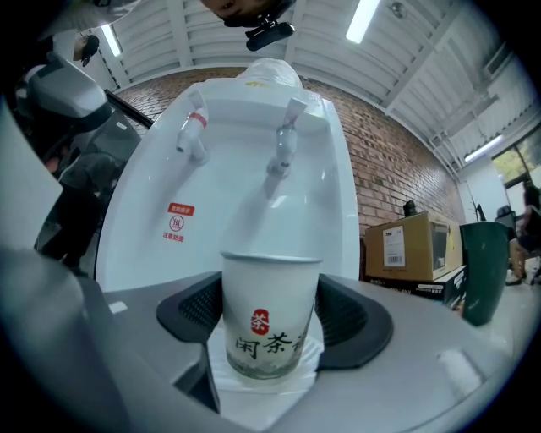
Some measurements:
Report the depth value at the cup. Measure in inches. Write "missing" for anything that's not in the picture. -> About 1.8 inches.
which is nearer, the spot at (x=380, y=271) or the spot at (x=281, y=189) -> The spot at (x=281, y=189).
